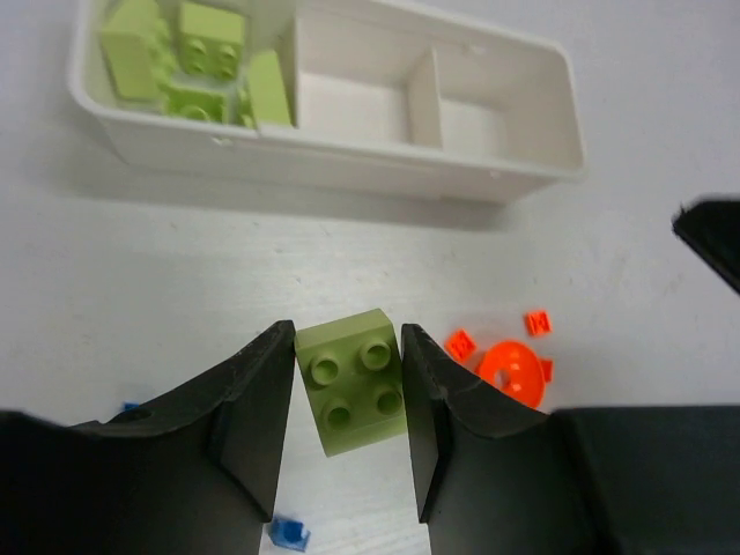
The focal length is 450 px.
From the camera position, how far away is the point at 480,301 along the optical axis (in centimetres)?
30.1

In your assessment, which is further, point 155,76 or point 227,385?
point 155,76

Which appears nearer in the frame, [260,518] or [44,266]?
[260,518]

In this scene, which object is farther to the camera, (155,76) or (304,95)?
(304,95)

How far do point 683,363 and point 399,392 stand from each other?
32.3cm

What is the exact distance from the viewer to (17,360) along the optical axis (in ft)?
0.670

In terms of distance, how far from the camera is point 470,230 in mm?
311

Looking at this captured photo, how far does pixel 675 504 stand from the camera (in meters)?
0.030

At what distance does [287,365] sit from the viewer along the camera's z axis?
122 mm

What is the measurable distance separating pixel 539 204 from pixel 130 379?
29.3cm

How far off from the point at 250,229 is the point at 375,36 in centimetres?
13.7

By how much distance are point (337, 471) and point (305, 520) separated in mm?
29

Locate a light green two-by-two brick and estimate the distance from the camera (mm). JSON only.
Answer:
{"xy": [350, 387], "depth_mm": 140}

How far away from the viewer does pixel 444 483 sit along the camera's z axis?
0.069 meters

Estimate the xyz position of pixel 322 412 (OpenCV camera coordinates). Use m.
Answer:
(-0.016, 0.040, 0.140)

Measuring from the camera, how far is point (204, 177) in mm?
253

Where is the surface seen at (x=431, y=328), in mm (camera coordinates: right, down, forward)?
(37, 28, 284)

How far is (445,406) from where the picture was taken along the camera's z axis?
0.262 feet

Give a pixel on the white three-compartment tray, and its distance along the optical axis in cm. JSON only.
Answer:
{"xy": [347, 165], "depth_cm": 24.4}
